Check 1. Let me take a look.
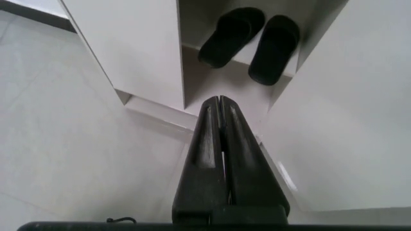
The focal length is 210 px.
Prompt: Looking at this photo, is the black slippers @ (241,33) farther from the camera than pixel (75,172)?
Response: no

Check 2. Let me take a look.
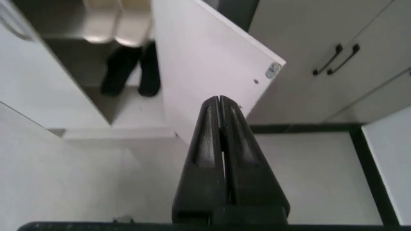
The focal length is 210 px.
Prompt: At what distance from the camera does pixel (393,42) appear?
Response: 0.53 m

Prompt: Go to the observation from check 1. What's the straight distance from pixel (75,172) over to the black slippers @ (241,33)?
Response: 0.79 m

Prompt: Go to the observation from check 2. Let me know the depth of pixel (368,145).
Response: 1.17 m

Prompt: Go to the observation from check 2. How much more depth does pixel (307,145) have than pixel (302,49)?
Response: 0.68 m

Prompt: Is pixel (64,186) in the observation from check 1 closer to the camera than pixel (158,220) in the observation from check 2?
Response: yes

